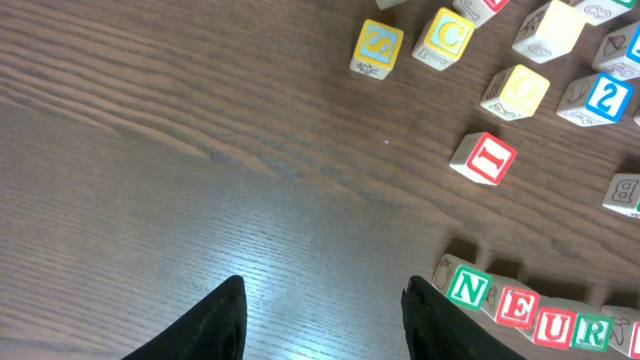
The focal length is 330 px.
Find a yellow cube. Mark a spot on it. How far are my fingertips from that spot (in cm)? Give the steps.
Where the fingertips would meet: pixel (319, 295), depth ≈ 9.5 cm
Yellow cube: pixel (512, 99), depth ≈ 24.0 cm
Forward = object depth - fingertip depth = 24.0 - 9.5 = 14.5 cm
Right of the fingertips ≈ 14.2 cm
Down from the fingertips ≈ -9.4 cm
Total distance = √(forward² + right² + down²) = √(14.5² + 14.2² + (-9.4)²) = 22.4 cm
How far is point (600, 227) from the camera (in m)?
0.280
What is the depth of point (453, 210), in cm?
27.5
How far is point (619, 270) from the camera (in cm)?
28.3
